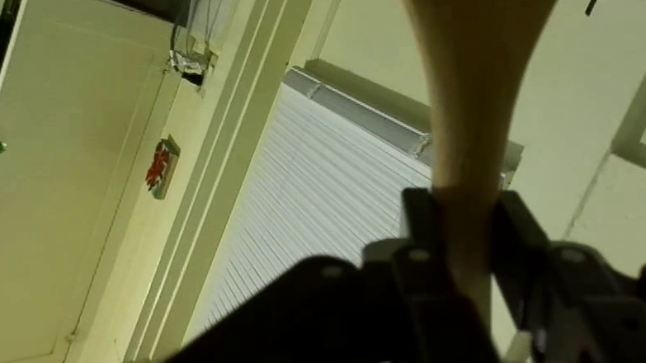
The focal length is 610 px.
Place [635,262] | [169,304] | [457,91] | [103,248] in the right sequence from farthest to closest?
[103,248], [169,304], [635,262], [457,91]

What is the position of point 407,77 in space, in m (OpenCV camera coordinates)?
(0.146, -0.178, 1.028)

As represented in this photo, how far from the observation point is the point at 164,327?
1.526 m

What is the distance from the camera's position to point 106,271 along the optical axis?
1.809m

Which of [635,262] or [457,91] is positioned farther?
[635,262]

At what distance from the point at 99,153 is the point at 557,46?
4.128ft

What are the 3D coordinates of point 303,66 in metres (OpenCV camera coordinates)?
(-0.044, -0.258, 1.349)

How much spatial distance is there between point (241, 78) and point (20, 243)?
2.419ft

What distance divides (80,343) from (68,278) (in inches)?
9.61

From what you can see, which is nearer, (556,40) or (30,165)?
(556,40)

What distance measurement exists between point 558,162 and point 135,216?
1.373 meters

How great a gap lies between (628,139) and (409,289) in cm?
49.3

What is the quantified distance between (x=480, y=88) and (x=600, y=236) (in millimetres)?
446

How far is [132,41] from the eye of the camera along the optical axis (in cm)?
156.3

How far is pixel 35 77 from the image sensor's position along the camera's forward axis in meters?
1.429

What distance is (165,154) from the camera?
1.607 m

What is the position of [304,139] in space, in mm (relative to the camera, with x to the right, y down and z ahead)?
(-36, -86, 1214)

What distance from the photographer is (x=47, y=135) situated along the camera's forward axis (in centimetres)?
151.3

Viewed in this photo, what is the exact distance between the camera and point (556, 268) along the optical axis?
0.392 ft

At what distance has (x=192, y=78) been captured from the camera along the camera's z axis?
4.998 ft

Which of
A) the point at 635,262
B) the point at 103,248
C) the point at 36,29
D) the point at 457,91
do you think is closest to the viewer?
the point at 457,91

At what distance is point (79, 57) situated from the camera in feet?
4.864

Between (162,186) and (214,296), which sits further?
(162,186)
